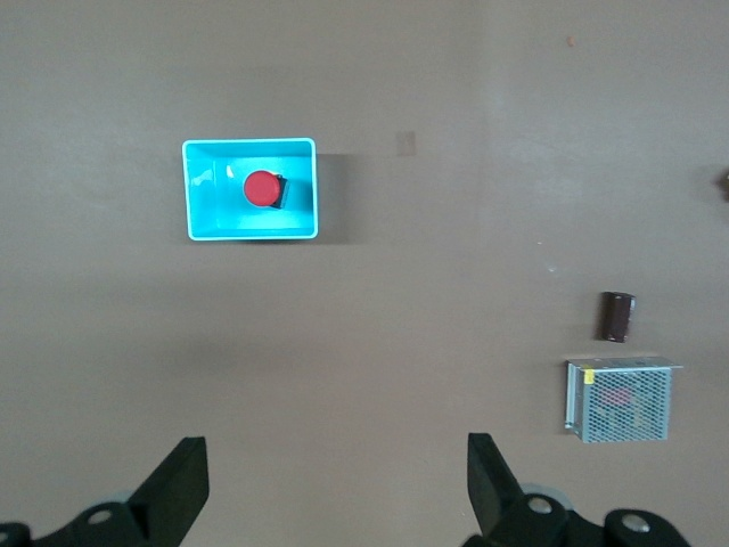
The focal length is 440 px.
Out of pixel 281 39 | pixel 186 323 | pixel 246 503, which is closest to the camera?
pixel 281 39

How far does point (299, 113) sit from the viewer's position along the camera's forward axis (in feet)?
1.758

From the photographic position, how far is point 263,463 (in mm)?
602

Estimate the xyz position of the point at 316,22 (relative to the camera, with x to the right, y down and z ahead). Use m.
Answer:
(-0.062, -0.304, 0.520)

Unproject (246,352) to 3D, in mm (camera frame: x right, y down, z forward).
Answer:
(-159, 97, 579)

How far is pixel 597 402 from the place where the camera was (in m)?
0.554

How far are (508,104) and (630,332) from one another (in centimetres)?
33.4

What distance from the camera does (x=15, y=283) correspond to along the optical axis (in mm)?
564

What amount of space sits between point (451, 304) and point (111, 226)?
44.4 cm

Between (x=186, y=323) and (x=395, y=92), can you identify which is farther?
(x=186, y=323)

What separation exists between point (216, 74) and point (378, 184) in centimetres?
23.5

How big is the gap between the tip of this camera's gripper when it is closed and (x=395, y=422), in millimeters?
451

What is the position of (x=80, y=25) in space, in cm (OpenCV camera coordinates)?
(-34.1, -30.0, 51.9)

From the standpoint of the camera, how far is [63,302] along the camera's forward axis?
0.568 metres

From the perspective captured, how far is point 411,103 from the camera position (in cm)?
53.4

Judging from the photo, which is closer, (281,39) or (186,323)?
(281,39)

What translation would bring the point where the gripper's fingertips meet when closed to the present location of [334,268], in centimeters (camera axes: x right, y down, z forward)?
(-3.3, -7.5, 39.9)

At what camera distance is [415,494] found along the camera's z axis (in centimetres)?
60.9

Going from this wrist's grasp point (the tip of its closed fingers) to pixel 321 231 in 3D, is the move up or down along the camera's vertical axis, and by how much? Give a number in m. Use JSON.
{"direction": "up", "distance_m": 0.121}

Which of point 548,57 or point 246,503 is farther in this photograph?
point 246,503

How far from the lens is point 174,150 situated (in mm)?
542

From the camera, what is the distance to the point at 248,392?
0.587 metres

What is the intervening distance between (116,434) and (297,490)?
258 mm

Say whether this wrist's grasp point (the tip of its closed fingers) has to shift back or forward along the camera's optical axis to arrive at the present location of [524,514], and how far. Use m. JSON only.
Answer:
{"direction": "back", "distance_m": 0.062}

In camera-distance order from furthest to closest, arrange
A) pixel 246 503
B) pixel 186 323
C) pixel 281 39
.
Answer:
pixel 246 503 → pixel 186 323 → pixel 281 39

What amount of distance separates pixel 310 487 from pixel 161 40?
60.3 centimetres

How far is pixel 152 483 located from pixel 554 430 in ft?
1.935
